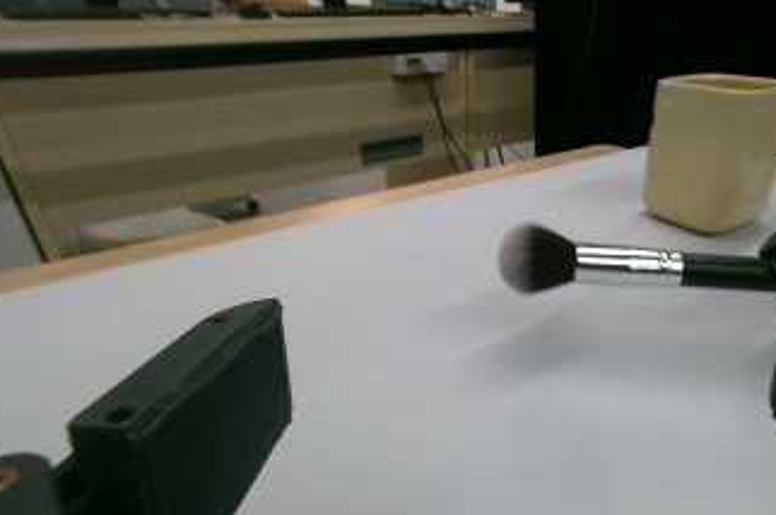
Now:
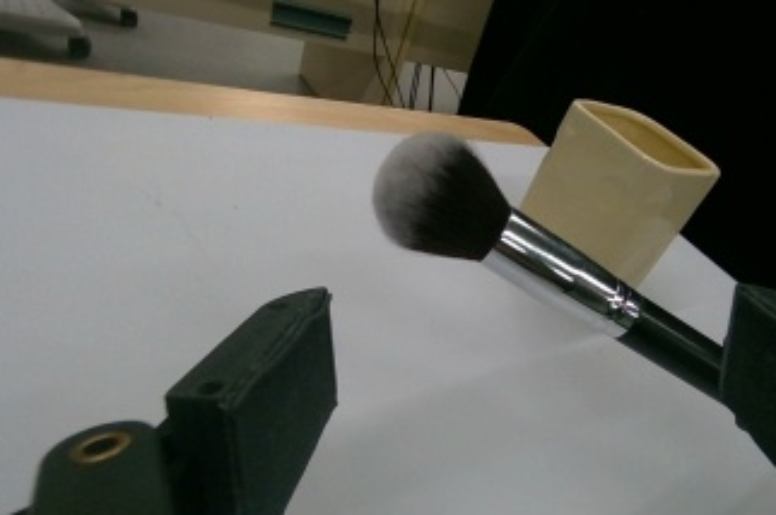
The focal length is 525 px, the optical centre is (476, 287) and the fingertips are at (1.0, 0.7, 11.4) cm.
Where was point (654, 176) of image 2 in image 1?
[748, 104]
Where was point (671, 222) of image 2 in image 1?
[774, 137]
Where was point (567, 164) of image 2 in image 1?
[672, 129]
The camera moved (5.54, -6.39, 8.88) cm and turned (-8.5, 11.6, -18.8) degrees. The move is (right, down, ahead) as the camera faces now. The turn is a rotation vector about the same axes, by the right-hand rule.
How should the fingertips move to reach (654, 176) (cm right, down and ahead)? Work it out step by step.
Same point in image 1: (748, 104)
Lens distortion: small
Corrected for the turn = (748, 104) rotated by (8.5, -11.6, 18.8) degrees = (689, 113)
Parallax in y = 113 - 176 = -63 px
Pixels from centre = 113 - 287 = -174 px
Depth = (focal length * move down - pixels from centre * move ahead) / parallax = (525 * (-6.39) - (-174) * 8.88) / (-63) = (-3354.75 - (-1545.12)) / (-63) = -1809.63 / (-63) = 28.7 cm
Right of the camera = (x - centre x) * depth / focal length = (654 - 476) * 28.7 / 525 = 9.7 cm
Down from the camera = (y - centre y) * depth / focal length = (176 - 287) * 28.7 / 525 = -6.1 cm
From the fingertips = (right, down, depth) - fingertips = (9.7, -6.1, 28.7) - (1.0, 0.7, 11.4) = (8.7, -6.8, 17.3) cm
Between the fingers? no
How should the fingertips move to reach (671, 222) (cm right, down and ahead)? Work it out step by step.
Same point in image 1: (774, 137)
Lens distortion: small
Corrected for the turn = (774, 137) rotated by (8.5, -11.6, 18.8) degrees = (698, 153)
Parallax in y = 153 - 222 = -69 px
Pixels from centre = 153 - 287 = -134 px
Depth = (focal length * move down - pixels from centre * move ahead) / parallax = (525 * (-6.39) - (-134) * 8.88) / (-69) = (-3354.75 - (-1189.92)) / (-69) = -2164.83 / (-69) = 31.4 cm
Right of the camera = (x - centre x) * depth / focal length = (671 - 476) * 31.4 / 525 = 11.7 cm
Down from the camera = (y - centre y) * depth / focal length = (222 - 287) * 31.4 / 525 = -3.9 cm
From the fingertips = (right, down, depth) - fingertips = (11.7, -3.9, 31.4) - (1.0, 0.7, 11.4) = (10.7, -4.6, 20.0) cm
Between the fingers? no
